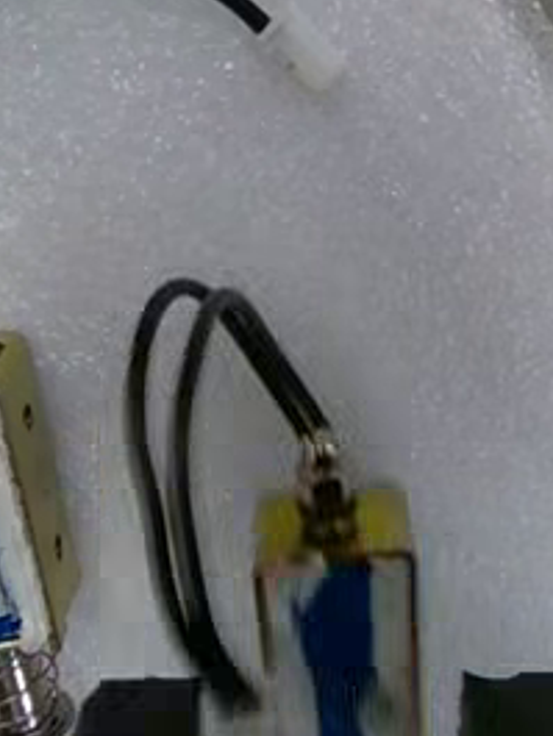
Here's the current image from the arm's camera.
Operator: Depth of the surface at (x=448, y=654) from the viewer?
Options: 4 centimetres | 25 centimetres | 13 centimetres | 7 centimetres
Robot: 13 centimetres
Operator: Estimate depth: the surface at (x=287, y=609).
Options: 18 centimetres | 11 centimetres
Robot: 11 centimetres
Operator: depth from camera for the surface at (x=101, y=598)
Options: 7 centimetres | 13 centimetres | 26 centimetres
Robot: 13 centimetres
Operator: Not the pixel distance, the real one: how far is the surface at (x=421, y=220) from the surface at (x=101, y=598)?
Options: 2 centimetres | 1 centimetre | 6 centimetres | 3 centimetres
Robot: 6 centimetres
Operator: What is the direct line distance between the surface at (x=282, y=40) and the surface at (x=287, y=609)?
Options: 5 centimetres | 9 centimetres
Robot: 5 centimetres
